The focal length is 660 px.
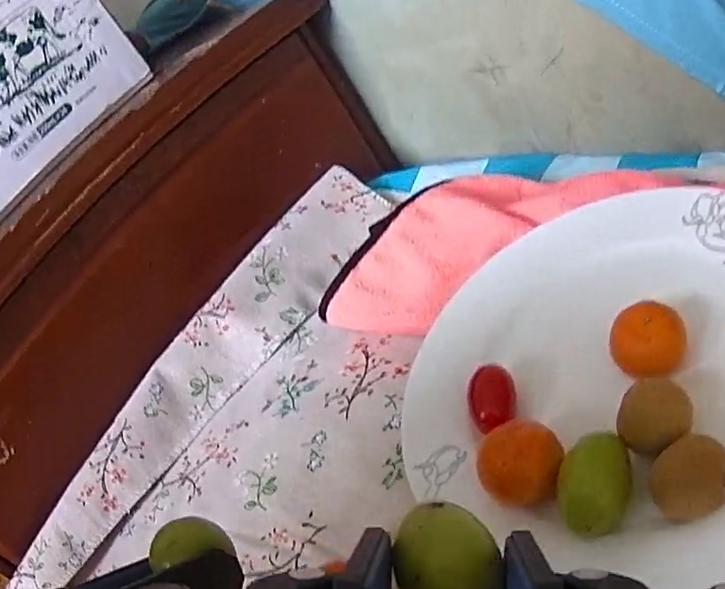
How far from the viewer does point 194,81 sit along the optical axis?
16.76 inches

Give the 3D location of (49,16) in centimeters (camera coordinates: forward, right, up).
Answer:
(41.3, -23.1, 20.8)

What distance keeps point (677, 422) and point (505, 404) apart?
75 mm

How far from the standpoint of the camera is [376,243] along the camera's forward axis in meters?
0.38

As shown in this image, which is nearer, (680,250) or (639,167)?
(680,250)

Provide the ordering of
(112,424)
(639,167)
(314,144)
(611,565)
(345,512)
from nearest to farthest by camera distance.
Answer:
(611,565), (345,512), (639,167), (112,424), (314,144)

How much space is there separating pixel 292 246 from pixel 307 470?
0.20 metres

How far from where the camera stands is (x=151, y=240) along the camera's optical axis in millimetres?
433

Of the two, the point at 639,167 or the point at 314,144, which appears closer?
the point at 639,167

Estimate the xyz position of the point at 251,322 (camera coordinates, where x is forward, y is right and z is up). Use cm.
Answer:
(43.8, -7.4, -1.8)

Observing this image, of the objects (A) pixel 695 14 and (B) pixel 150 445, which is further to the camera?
(B) pixel 150 445

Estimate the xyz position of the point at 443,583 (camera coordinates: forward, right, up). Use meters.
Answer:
(0.123, 0.015, -0.058)

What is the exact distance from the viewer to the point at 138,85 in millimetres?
465

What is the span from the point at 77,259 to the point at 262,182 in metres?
0.15

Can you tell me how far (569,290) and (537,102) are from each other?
185 millimetres

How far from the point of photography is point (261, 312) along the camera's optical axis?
17.41 inches

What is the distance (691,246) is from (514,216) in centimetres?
10.6

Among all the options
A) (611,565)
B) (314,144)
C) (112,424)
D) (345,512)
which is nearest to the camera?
(611,565)

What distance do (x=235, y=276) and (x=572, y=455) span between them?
0.986ft

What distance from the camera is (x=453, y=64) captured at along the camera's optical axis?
1.482 feet

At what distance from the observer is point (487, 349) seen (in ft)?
0.97

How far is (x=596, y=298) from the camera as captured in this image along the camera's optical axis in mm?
286

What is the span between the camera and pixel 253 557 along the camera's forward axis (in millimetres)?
298
